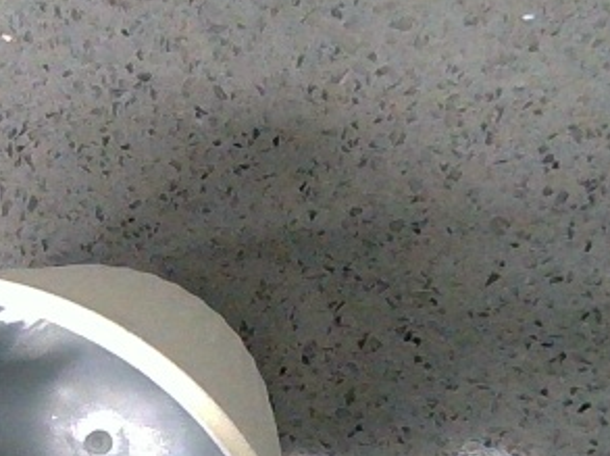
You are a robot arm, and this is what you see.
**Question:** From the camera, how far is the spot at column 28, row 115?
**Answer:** 19.9 cm.

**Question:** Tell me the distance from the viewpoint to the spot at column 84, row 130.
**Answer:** 19.8 cm.

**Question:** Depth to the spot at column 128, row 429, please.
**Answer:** 17.6 cm.

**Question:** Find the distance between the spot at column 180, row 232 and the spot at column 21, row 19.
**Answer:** 6.4 cm.

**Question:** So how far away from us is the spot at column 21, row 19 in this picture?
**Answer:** 20.0 cm.

